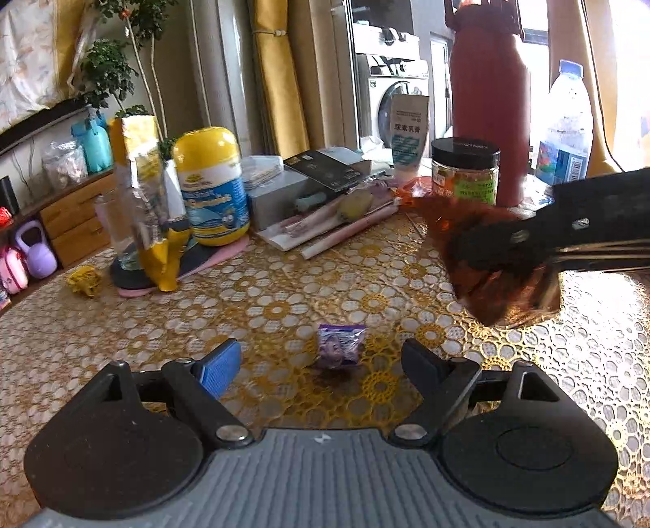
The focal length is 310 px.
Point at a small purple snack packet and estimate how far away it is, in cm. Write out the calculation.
Pixel: (339, 343)
Opposite edges: (318, 346), (363, 347)
Apparent size = sqrt((363 - 318)^2 + (347 - 346)^2) = 45 px
True size ≈ 2.4 cm
Distance = focal length * true size / apparent size = 310 * 2.4 / 45 = 16.5 cm
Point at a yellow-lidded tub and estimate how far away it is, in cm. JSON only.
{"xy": [206, 154], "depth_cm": 23.0}
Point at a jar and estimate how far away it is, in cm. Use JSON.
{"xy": [463, 165], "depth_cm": 20.9}
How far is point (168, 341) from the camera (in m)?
0.18
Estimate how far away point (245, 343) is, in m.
0.18
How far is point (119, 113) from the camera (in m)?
1.03
